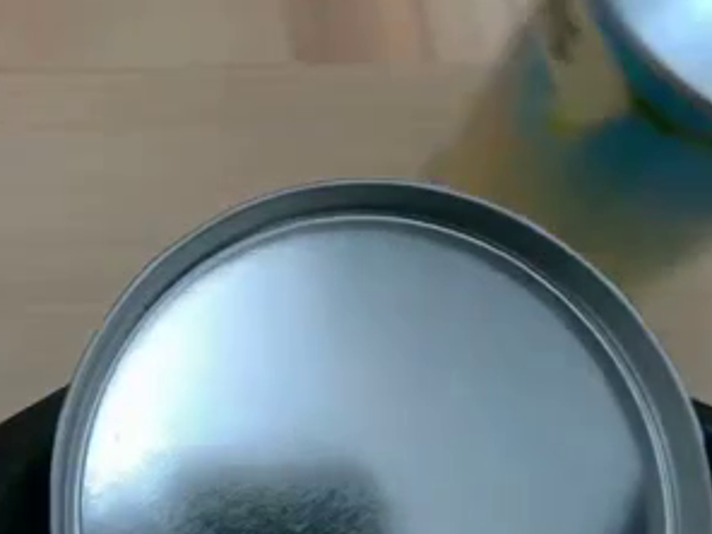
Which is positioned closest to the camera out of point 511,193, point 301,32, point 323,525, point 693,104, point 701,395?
point 323,525

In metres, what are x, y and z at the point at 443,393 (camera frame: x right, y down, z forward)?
(0.009, 0.013, 0.084)

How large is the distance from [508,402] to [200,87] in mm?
162

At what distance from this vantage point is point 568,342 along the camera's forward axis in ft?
0.288

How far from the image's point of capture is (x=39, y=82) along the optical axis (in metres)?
0.211

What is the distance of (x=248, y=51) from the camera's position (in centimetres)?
27.8

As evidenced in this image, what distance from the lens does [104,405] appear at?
7.7 cm

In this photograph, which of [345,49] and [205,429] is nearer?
[205,429]

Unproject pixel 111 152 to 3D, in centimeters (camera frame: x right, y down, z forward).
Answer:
(-6.7, -3.1, 20.7)

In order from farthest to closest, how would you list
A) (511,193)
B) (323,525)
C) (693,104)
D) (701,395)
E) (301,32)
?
1. (301,32)
2. (701,395)
3. (511,193)
4. (693,104)
5. (323,525)

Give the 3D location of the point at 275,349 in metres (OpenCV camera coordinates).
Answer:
(-0.009, 0.009, 0.082)

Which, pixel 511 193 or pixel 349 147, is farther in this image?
pixel 349 147

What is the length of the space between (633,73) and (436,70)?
4.54 inches

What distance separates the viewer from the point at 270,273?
0.086m

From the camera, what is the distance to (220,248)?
85 mm

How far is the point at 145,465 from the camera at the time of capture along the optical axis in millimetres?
75

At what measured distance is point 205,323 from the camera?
0.270 ft

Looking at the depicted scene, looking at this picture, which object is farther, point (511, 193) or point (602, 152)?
point (511, 193)

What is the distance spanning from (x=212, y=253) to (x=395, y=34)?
0.742 ft

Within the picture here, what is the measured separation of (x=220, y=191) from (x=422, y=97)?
6.8 cm

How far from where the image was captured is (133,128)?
211 millimetres

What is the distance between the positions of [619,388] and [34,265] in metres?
0.153

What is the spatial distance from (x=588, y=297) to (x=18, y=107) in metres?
0.174
